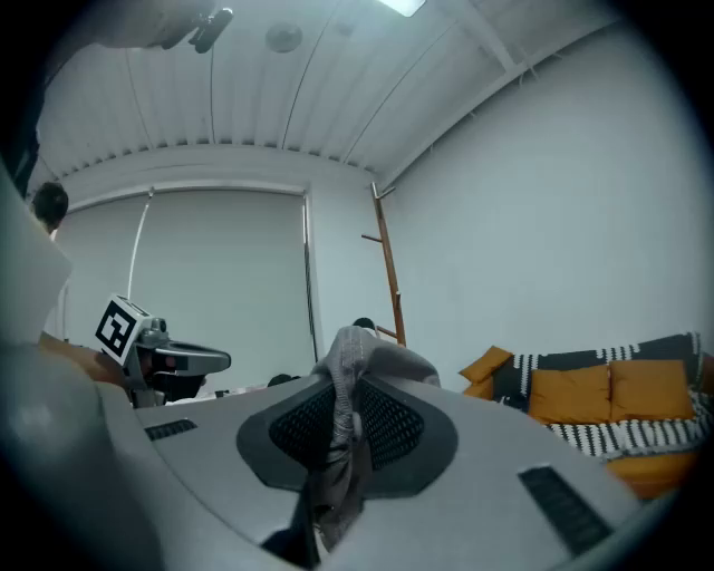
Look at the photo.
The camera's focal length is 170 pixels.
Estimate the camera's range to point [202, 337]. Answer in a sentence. From where the picture was taken, point [202, 337] is about 1.05 meters away.
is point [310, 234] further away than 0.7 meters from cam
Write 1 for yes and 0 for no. 1
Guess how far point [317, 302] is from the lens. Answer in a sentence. From where the picture was taken, point [317, 302] is about 1.36 meters away.
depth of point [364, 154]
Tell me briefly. Point [364, 154] lies at roughly 1.46 meters from the camera.
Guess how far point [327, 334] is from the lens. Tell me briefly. Point [327, 334] has a depth from the camera of 1.31 meters.
